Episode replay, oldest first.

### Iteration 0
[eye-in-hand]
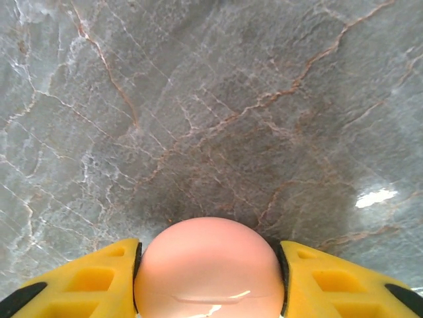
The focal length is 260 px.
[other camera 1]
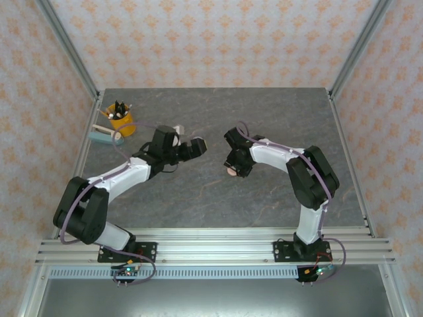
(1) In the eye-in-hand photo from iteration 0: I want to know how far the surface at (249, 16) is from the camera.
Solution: 71 millimetres

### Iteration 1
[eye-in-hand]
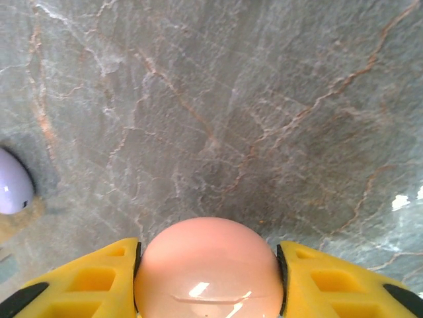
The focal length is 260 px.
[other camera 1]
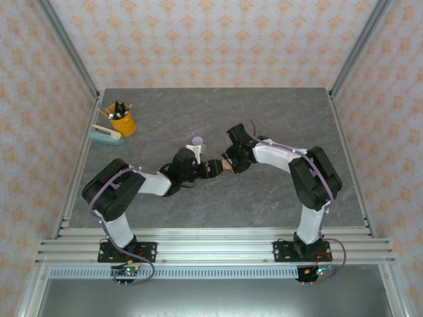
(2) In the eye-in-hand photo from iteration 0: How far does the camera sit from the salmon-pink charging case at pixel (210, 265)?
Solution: 76 millimetres
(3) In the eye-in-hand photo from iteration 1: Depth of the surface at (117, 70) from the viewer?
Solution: 102 millimetres
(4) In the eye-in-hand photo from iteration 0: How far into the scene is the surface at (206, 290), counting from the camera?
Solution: 75 millimetres
